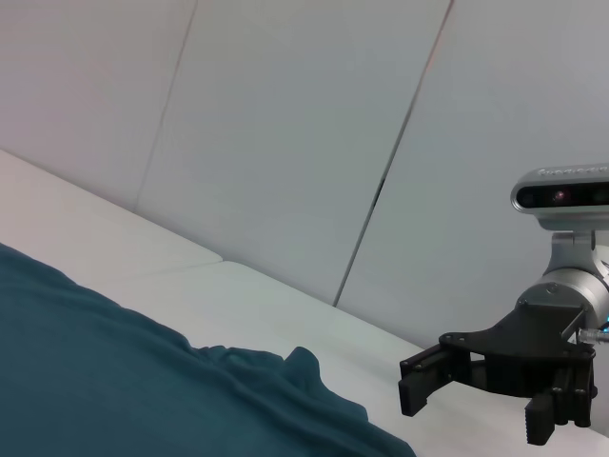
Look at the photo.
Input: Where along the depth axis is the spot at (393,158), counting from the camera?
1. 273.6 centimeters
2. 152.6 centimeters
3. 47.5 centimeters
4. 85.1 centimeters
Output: 4.
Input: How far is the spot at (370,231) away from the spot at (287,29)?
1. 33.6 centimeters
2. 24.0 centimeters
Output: 1.
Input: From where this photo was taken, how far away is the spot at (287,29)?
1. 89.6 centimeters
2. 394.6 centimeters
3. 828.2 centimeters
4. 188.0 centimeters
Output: 1.
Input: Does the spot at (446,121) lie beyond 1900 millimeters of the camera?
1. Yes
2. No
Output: 2.
